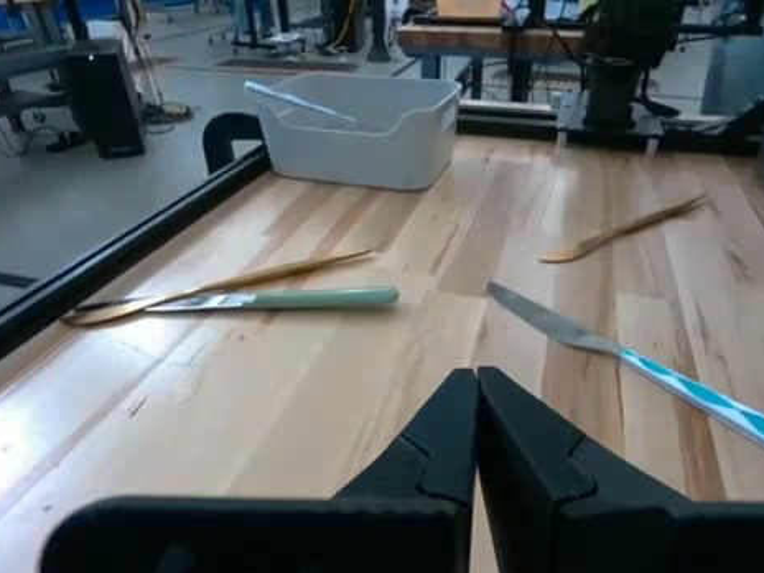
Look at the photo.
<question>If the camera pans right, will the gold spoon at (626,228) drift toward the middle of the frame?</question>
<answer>Yes.</answer>
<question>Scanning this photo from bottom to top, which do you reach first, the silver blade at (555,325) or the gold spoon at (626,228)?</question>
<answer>The silver blade.</answer>
